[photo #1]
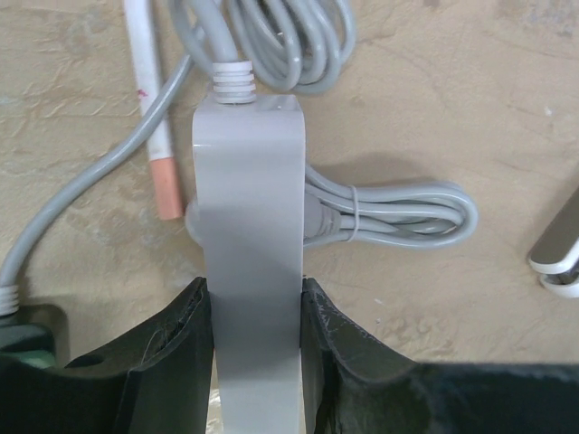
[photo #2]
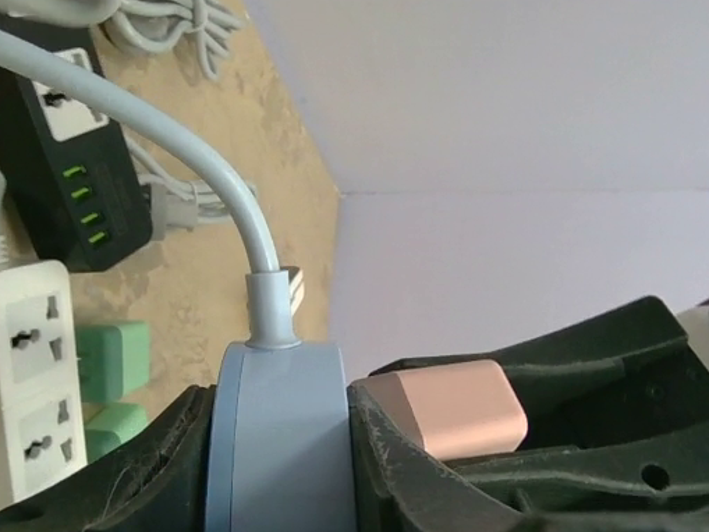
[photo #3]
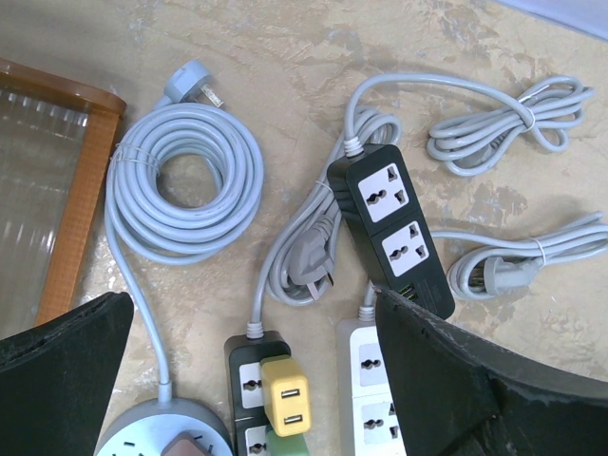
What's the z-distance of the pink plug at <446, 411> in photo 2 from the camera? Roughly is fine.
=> About 16cm from the camera.
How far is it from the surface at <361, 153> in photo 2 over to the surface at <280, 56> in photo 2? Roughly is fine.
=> Estimated: 23cm.
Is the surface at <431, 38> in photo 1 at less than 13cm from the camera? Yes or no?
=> no
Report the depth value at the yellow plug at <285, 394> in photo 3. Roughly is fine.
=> Looks like 27cm.
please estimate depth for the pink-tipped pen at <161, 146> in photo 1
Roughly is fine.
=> I'd estimate 19cm.
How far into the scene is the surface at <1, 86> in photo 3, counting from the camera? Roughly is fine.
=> Somewhere near 27cm.
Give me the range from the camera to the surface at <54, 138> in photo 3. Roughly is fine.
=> It's roughly 29cm from the lens.
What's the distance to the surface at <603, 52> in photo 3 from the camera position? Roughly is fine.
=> Close to 44cm.
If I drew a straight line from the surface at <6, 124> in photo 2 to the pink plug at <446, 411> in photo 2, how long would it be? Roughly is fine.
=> It comes to 21cm.
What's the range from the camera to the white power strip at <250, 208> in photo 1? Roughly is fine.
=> Approximately 10cm.
